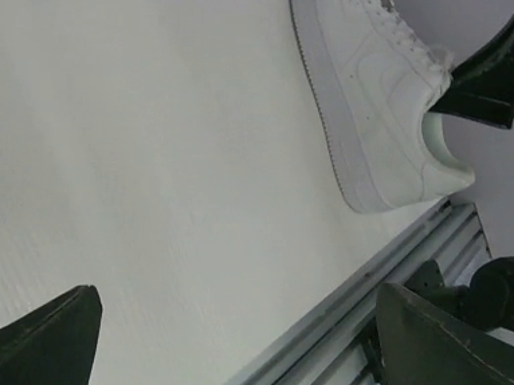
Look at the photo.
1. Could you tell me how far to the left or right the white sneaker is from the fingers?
right: 5.1 inches
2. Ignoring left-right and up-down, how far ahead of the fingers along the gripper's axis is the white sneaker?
13.3 inches
